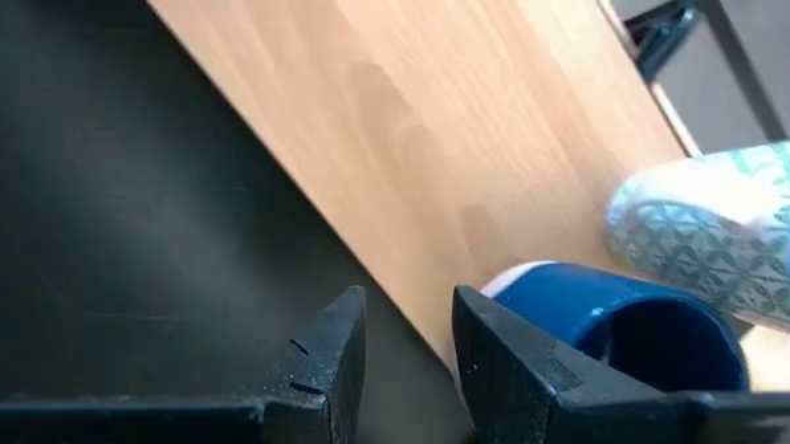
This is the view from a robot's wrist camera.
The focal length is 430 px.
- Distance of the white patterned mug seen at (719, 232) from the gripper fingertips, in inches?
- 5.8 in.
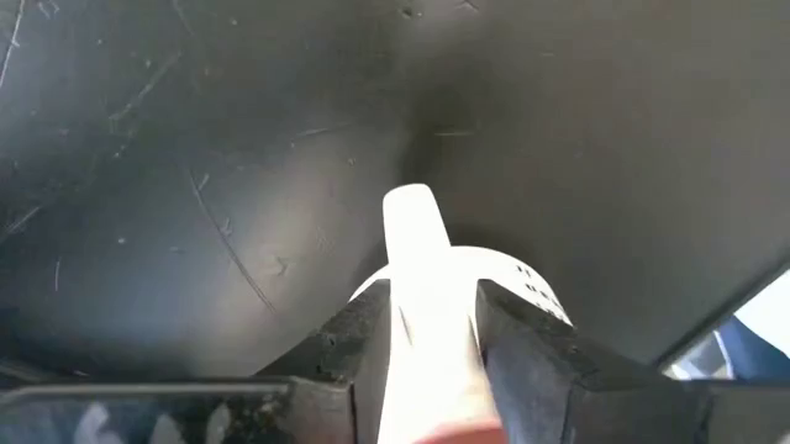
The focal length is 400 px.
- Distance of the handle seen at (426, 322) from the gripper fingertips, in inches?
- 0.5 in.
